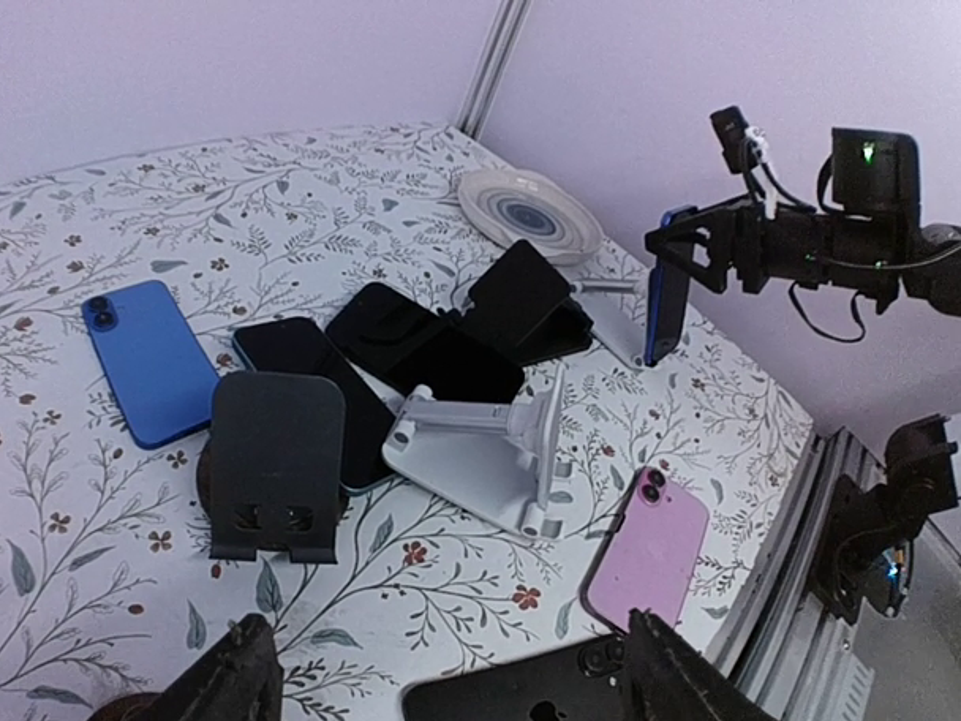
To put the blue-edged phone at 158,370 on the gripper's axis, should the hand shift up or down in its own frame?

The gripper should go down.

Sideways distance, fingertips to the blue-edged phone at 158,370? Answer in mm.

Something like 195mm left.

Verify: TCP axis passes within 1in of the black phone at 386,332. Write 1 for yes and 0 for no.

0

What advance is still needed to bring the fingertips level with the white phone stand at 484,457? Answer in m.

I'd say 0.24m.

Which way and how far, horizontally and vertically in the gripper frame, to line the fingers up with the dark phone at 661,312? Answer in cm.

Shift 19cm right and 6cm down.

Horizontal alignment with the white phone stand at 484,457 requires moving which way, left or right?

It's right for the white phone stand at 484,457.

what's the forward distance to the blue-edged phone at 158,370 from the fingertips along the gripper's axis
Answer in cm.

23cm in the pointing direction.

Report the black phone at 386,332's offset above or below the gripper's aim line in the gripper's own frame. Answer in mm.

Move the gripper 60mm down.

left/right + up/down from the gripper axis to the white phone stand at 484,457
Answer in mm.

The gripper should go 22mm right and 117mm down.

